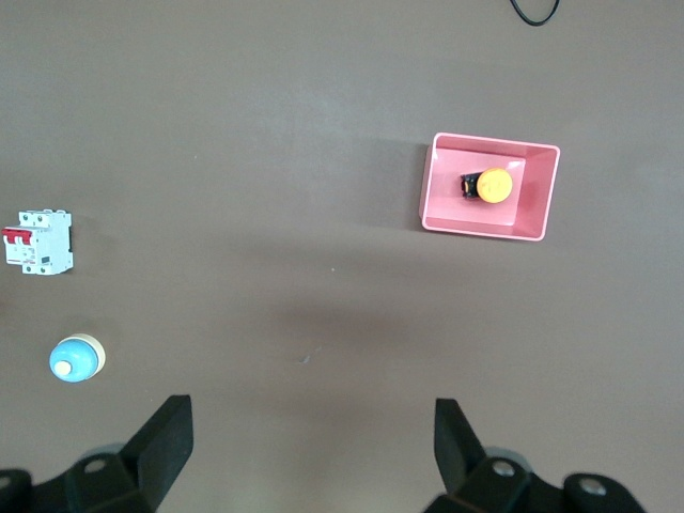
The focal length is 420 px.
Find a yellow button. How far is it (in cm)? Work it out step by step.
Pixel: (495, 182)
Endpoints: (477, 185), (512, 185)
Apparent size = 512 − 477 = 35 px
Real size ≈ 4.0 cm
Distance from the camera = focal length × real size / apparent size = 420 × 4.0 / 35 = 48.0 cm
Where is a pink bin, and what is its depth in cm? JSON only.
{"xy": [518, 218], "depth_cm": 53.6}
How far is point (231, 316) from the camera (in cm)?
56.9
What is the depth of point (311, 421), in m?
0.598
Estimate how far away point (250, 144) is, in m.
0.526
